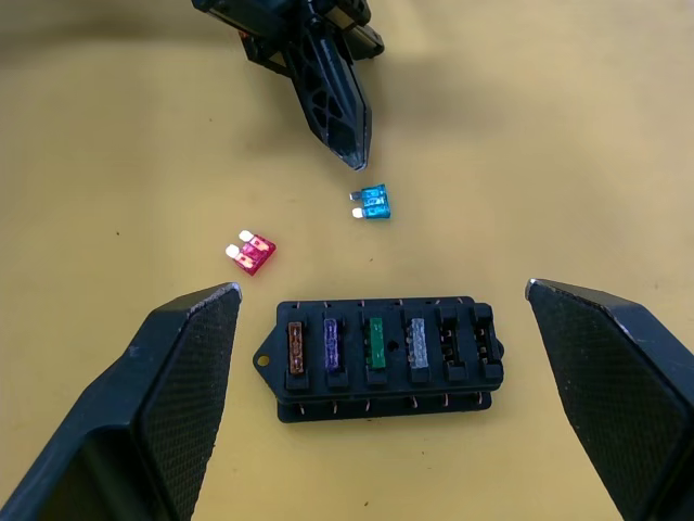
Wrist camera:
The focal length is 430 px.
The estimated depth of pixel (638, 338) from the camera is 0.069 m.
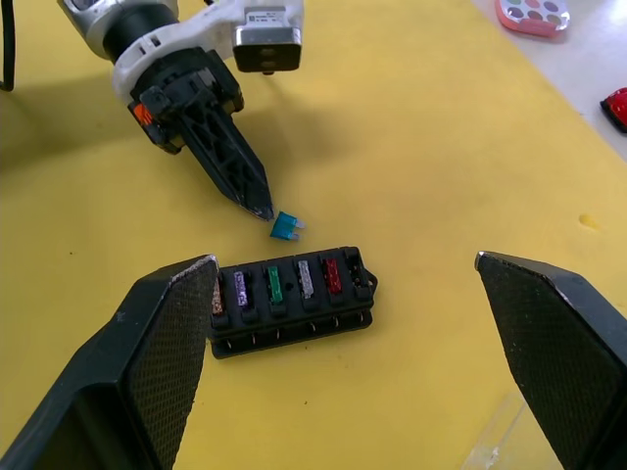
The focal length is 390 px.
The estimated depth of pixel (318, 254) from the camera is 0.218 m.
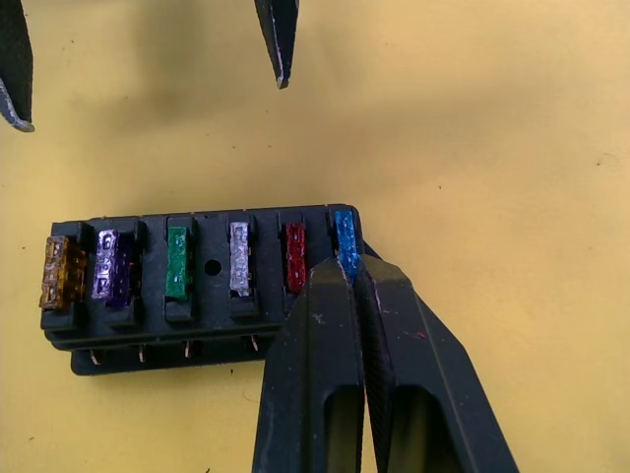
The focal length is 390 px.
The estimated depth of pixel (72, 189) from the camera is 0.143 m.
